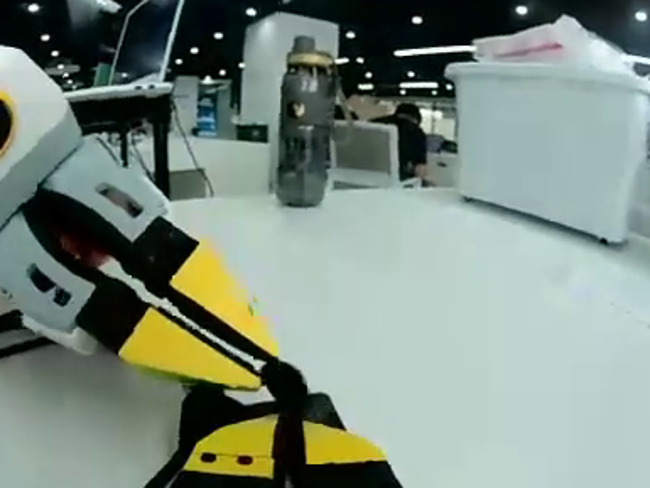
In the real scene, the spot at (x=456, y=56) and the spot at (x=554, y=379) are separated by 220.1 inches, point to point.
Measured from the camera, the spot at (x=448, y=424) is 5.0 inches away.
From the lens, the spot at (x=162, y=264) is about 4.5 inches away.
The distance separating the spot at (x=448, y=424) and the spot at (x=22, y=345) is roughly 8.4 inches.
Relative to the camera, the spot at (x=443, y=287) sits at a depth of 10.3 inches.
